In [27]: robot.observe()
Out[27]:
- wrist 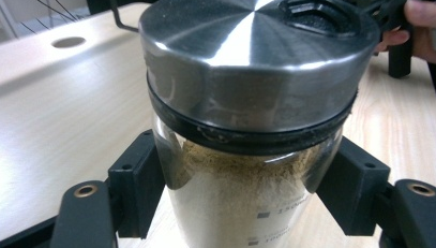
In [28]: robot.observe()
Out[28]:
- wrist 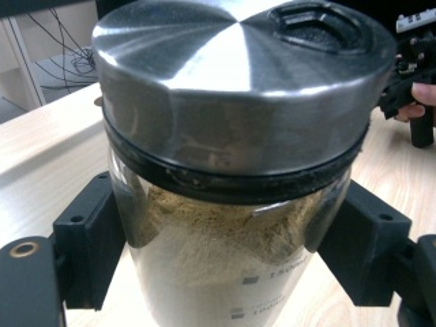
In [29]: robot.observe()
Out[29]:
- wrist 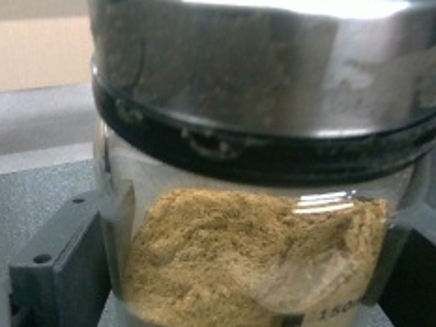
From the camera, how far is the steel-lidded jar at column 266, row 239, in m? Approximately 0.066 m.
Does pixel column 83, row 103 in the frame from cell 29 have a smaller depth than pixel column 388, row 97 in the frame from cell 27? No.
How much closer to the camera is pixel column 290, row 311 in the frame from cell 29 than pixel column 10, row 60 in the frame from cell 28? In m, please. 1.302 m.
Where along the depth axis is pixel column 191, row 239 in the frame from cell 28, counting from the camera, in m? Approximately 0.064 m.
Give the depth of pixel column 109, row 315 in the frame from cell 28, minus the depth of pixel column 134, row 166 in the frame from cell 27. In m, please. 0.186 m.
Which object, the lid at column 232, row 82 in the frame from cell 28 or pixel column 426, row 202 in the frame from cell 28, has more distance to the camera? Pixel column 426, row 202 in the frame from cell 28.
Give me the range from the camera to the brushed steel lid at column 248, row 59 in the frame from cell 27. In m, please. Approximately 0.045 m.
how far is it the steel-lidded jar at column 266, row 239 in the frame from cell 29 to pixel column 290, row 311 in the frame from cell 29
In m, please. Approximately 0.016 m.
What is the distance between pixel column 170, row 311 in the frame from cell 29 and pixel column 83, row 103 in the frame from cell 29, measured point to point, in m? Approximately 2.256 m.
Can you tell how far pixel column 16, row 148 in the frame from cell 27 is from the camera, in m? Approximately 0.246 m.
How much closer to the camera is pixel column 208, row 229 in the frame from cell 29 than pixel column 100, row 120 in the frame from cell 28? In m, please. 0.472 m.
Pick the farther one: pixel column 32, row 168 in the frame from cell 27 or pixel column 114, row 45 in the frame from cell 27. Pixel column 114, row 45 in the frame from cell 27.
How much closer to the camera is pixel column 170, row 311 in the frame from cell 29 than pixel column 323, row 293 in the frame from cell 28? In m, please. 0.212 m.
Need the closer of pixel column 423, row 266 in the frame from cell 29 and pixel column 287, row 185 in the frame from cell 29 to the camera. Pixel column 287, row 185 in the frame from cell 29.
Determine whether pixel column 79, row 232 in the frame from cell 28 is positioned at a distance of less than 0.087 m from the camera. Yes.
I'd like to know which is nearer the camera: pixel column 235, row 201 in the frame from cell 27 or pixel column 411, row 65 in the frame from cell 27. Pixel column 235, row 201 in the frame from cell 27.
